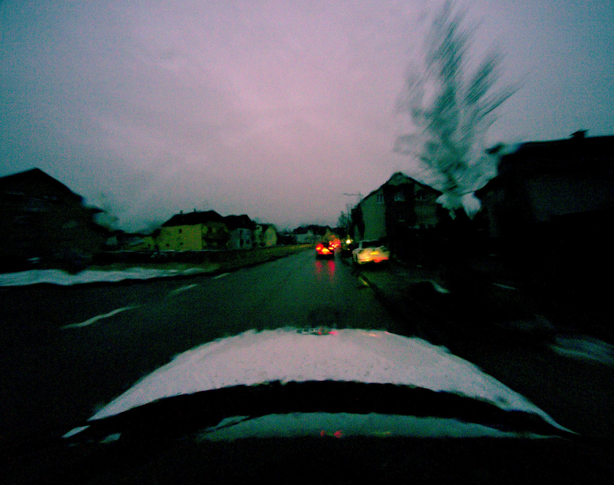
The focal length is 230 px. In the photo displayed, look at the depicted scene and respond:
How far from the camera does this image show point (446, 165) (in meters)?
4.32

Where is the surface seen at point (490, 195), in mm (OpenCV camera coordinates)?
(18903, -4717, 24178)

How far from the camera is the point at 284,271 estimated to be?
1276cm

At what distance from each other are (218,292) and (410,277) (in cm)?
719

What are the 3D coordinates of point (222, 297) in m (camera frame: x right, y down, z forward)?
(-2.55, 1.59, 6.58)

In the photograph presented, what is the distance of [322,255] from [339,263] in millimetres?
4951

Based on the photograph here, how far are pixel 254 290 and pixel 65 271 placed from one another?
453 inches

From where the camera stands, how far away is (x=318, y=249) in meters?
22.9

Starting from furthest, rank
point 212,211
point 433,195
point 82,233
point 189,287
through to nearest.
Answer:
point 212,211
point 82,233
point 189,287
point 433,195

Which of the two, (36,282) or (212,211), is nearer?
(36,282)

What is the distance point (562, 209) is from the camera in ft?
36.3

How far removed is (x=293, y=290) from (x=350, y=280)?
3131 millimetres

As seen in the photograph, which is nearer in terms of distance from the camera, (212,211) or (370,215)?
(370,215)

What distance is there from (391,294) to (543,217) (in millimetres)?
11705

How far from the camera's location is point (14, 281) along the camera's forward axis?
8990 mm

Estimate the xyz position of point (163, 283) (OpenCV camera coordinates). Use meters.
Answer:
(-5.59, 1.60, 8.70)

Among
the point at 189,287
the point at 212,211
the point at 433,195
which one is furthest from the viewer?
the point at 212,211

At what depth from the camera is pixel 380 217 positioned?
32761 millimetres

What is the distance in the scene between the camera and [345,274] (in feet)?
36.0

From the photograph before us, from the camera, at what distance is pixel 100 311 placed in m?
5.17

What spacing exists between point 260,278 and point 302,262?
865 cm

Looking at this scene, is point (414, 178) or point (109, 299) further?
point (109, 299)

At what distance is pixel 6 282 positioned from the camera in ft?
29.2
